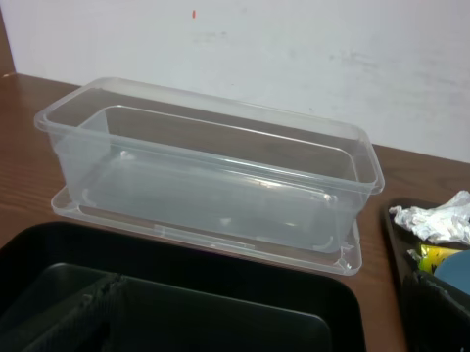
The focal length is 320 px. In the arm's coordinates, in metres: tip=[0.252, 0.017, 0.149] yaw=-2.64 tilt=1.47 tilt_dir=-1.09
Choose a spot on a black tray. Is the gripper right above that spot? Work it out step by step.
Black tray: at (213, 302)
Going straight down, the gripper lands: below the picture
Error right in the picture ≈ -0.012 m
Error up in the picture ≈ 0.108 m
Picture right, in the arm's axes = (cos(yaw), sin(yaw)) = (cos(-2.64), sin(-2.64)) = (-0.877, -0.481)
Picture up, in the arm's axes = (-sin(yaw), cos(yaw)) = (0.481, -0.877)
Move = error right × picture right + error up × picture up = -0.012 × (-0.877, -0.481) + 0.108 × (0.481, -0.877) = (0.062, -0.089) m
New position = tip + move = (0.252, 0.017) + (0.062, -0.089) = (0.314, -0.072) m
Length of the move = √(0.062² + (-0.089)²) = 0.108 m
Lined up (within 0.02 m)? 0.108 ≥ 0.02, so no
